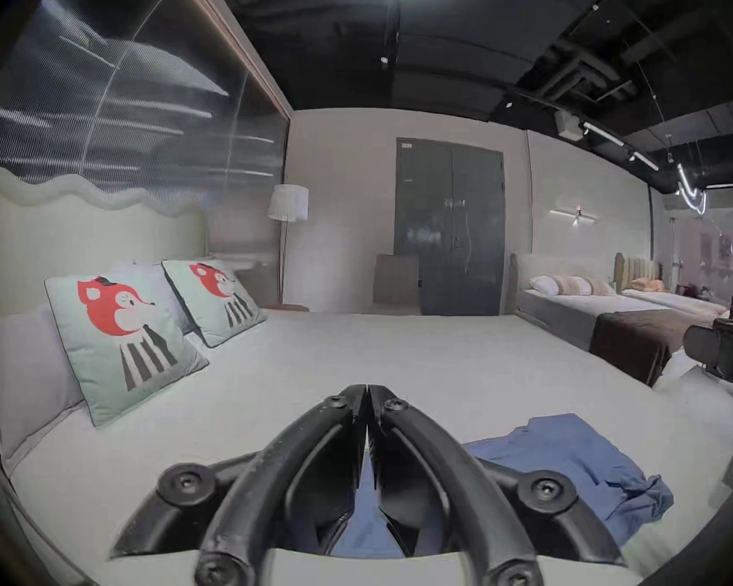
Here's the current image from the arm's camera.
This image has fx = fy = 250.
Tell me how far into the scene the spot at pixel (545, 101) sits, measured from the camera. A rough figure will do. 1.7 m
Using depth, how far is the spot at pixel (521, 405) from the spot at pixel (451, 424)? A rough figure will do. 0.2 m
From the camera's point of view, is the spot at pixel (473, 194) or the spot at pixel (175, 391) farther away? the spot at pixel (473, 194)
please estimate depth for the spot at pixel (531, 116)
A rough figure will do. 2.5 m
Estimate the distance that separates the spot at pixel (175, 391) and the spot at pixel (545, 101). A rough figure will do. 3.8 m
